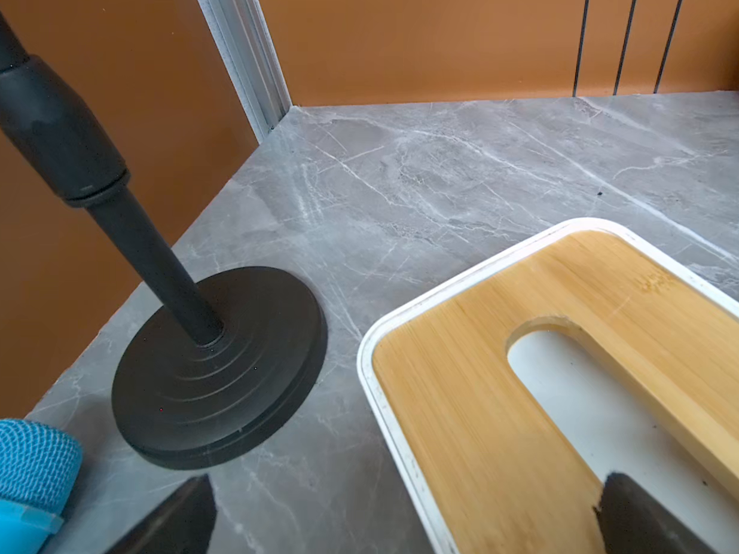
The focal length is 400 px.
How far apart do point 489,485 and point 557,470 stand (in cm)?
2.0

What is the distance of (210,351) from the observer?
0.720ft

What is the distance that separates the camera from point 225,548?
17.4 cm

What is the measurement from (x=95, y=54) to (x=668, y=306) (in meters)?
0.388

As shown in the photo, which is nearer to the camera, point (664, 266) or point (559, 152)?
point (664, 266)

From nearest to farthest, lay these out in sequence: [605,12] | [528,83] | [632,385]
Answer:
[632,385], [605,12], [528,83]

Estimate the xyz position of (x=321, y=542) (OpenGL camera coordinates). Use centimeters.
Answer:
(-1.8, -10.0, -16.6)

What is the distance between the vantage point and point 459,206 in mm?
287

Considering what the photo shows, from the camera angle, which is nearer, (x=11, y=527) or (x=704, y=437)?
(x=704, y=437)

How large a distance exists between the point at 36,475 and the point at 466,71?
0.423 meters

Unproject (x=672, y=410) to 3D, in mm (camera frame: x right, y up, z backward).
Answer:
(90, -37, -112)

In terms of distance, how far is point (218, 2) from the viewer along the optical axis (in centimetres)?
40.8

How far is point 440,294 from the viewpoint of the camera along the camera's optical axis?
0.528 ft

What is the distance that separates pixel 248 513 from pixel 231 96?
15.72 inches

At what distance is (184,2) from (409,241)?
310 millimetres

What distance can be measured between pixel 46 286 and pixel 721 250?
411mm

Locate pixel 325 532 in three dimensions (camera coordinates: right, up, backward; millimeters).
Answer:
(-17, -98, -169)

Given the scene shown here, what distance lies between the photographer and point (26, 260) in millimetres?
269

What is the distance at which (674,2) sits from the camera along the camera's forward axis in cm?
30.9

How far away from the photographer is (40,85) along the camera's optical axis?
0.136 m

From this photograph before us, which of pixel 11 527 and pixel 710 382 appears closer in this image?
pixel 710 382

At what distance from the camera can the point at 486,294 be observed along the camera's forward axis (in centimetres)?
15.8

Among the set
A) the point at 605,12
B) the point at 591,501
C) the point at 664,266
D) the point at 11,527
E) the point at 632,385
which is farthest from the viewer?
the point at 605,12
